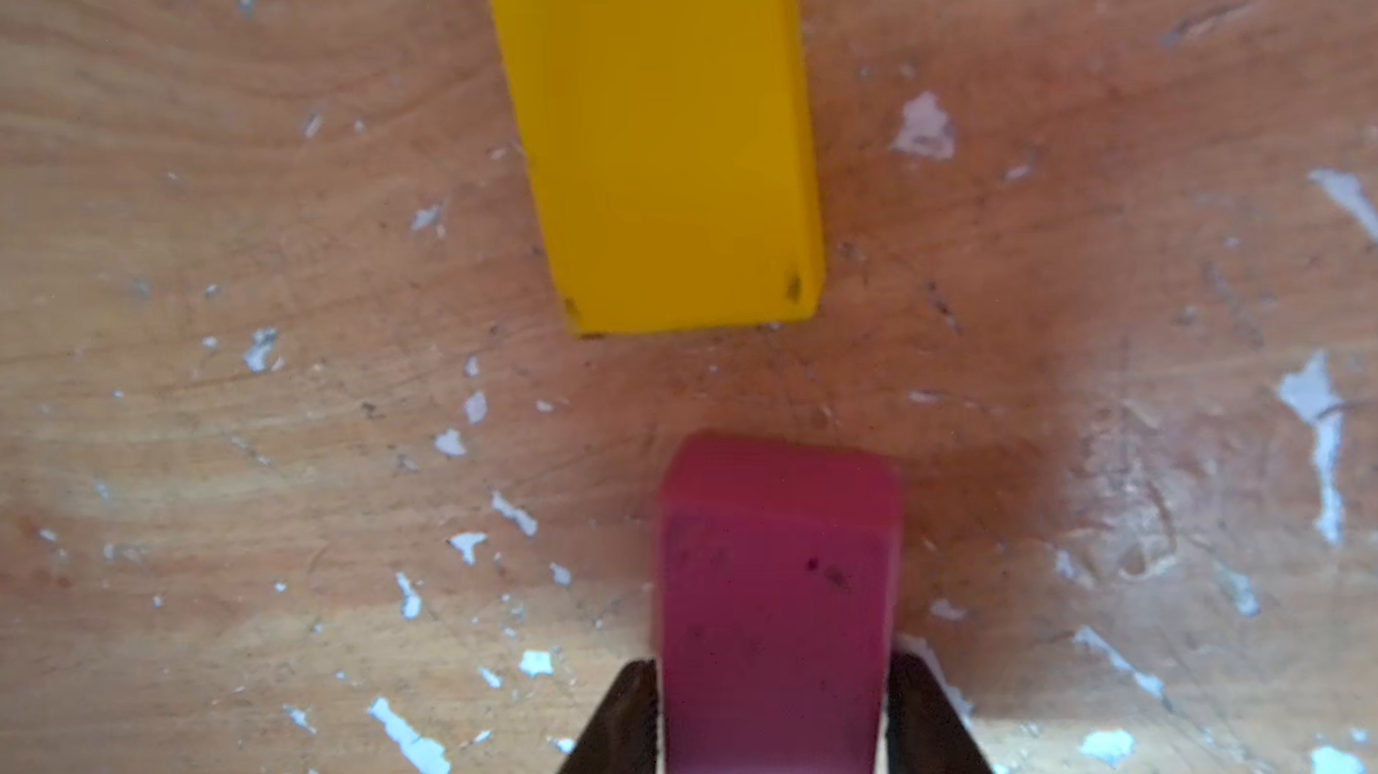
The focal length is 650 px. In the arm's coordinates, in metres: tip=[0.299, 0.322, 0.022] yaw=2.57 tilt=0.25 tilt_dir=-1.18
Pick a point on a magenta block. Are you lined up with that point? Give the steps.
Magenta block: at (775, 563)
Where the gripper would land: (782, 696)
Error right in the picture ≈ 0.002 m
Error up in the picture ≈ 0.029 m
Picture right, in the arm's axes = (cos(yaw), sin(yaw)) = (cos(2.57), sin(2.57)) = (-0.841, 0.541)
Picture up, in the arm's axes = (-sin(yaw), cos(yaw)) = (-0.541, -0.841)
Move = error right · picture right + error up · picture up = 0.002 · (-0.841, 0.541) + 0.029 · (-0.541, -0.841) = (-0.017, -0.023) m
Goal = tip + move = (0.299, 0.322) + (-0.017, -0.023) = (0.282, 0.299) m
Distance to move = √((-0.017)² + (-0.023)²) = 0.029 m
Lined up (within 0.02 m)? 0.029 ≥ 0.02, so no
